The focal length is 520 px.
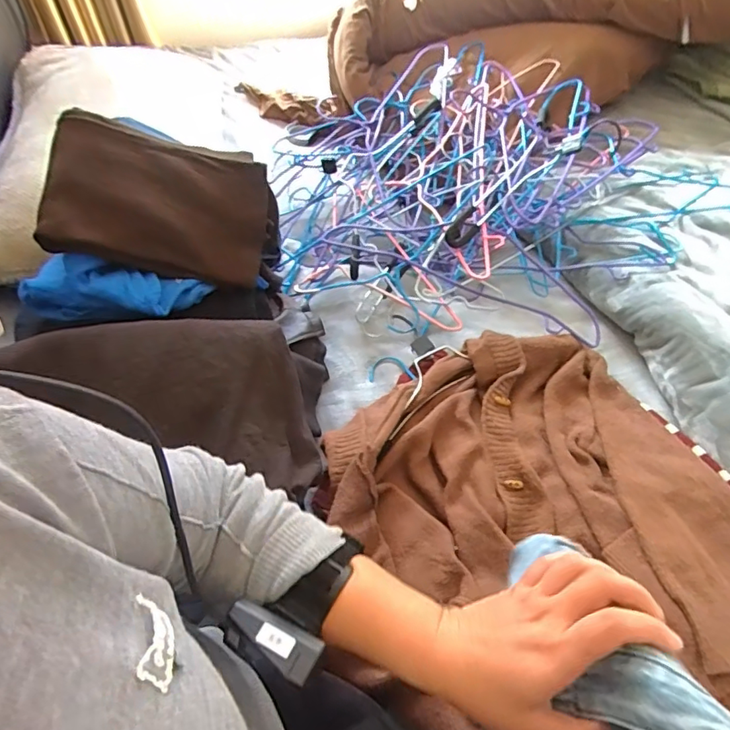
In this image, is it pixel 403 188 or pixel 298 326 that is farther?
pixel 403 188

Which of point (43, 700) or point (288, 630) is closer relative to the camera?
point (43, 700)

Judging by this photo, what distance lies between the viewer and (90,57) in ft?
3.454

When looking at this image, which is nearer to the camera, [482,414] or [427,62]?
[482,414]

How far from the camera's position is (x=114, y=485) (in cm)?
26.9

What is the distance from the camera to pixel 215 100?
1.200 m

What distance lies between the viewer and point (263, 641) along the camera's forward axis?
0.334m

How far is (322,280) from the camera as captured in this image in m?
0.880

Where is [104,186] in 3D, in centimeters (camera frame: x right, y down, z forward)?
(-30.6, -21.0, 61.2)

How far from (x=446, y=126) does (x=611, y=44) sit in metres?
0.392

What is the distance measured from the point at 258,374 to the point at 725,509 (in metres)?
0.581

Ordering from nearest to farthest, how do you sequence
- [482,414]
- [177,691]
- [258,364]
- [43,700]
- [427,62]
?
[43,700], [177,691], [258,364], [482,414], [427,62]

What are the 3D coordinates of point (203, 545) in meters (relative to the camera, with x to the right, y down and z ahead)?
(-0.108, 0.121, 0.351)

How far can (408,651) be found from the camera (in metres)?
0.336

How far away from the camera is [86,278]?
2.045 feet

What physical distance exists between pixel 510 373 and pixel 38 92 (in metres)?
1.060

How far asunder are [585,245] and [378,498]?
0.546 m

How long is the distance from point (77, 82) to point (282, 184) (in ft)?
1.467

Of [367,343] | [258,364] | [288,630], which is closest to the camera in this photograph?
[288,630]

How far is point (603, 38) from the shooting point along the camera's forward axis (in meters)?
1.004

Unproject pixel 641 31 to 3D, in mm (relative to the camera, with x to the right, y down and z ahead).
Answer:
(533, -644, 1006)

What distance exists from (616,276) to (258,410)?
1.909ft

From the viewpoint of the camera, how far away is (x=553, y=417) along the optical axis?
2.331ft
